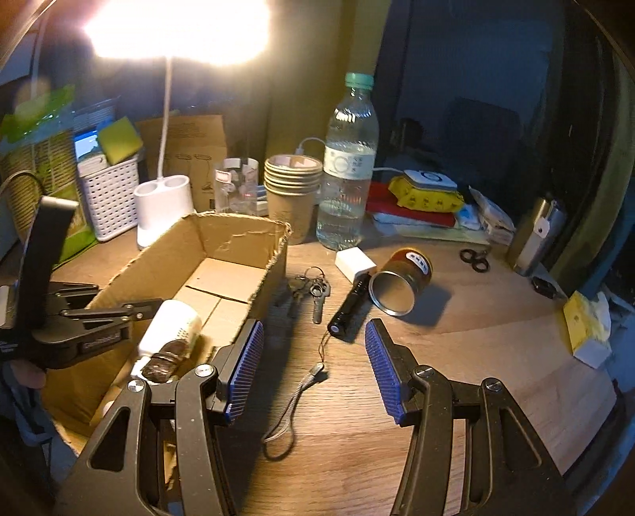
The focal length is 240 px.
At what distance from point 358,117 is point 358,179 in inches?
2.90

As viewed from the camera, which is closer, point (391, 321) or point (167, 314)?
point (167, 314)

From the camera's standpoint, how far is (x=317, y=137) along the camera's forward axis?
41.1cm

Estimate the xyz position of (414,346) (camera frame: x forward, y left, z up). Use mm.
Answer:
(226, -105, -90)

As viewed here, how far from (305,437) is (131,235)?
0.373 m

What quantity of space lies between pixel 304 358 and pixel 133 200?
13.68 inches

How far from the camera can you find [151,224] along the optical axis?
11.98 inches

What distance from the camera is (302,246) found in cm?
34.3

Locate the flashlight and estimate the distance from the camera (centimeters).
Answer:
[351,307], 24.0 centimeters

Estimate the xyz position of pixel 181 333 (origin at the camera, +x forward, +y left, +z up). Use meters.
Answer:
(0.167, 0.104, -0.058)

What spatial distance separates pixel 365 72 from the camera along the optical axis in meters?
0.324

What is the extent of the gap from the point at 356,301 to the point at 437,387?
184 mm

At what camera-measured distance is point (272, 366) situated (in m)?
0.198

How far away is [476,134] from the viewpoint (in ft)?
1.570

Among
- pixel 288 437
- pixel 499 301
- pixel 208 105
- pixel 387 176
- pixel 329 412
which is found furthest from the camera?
pixel 387 176

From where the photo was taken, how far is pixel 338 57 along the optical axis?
0.314 metres

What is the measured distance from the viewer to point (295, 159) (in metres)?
0.319

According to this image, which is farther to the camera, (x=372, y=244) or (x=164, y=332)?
(x=372, y=244)
